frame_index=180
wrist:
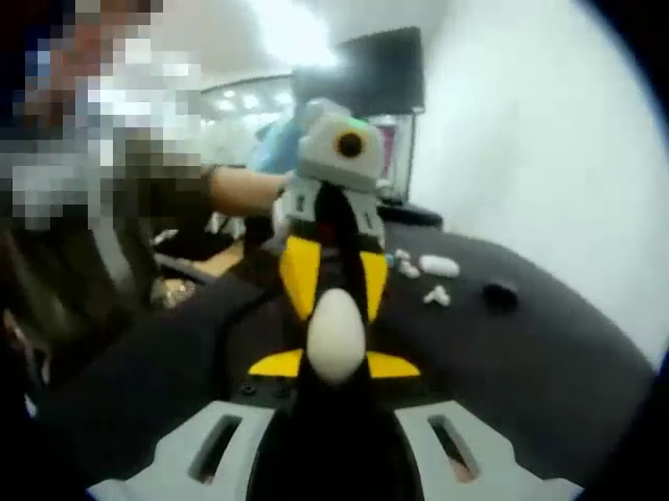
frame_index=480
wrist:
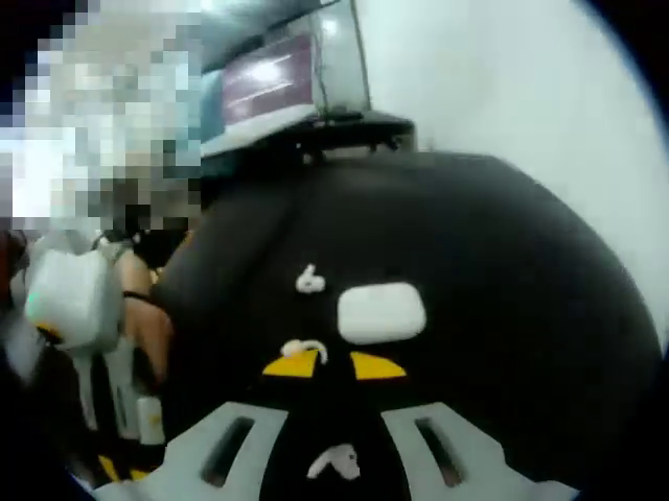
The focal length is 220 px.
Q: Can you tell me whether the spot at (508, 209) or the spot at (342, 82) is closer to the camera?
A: the spot at (508, 209)
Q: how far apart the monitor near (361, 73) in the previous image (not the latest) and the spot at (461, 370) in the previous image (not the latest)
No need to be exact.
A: approx. 94 centimetres
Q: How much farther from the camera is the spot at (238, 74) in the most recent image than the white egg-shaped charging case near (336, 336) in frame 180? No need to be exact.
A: 39 centimetres
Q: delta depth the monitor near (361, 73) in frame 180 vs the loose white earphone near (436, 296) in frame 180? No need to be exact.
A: approx. 43 centimetres
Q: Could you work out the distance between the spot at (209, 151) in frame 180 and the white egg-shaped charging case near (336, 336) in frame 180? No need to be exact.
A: approx. 300 centimetres
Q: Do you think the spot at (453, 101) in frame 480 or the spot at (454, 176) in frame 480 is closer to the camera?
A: the spot at (454, 176) in frame 480
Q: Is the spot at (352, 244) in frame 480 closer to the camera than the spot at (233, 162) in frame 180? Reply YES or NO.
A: YES
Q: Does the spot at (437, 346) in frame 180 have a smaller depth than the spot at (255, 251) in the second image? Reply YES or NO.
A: YES
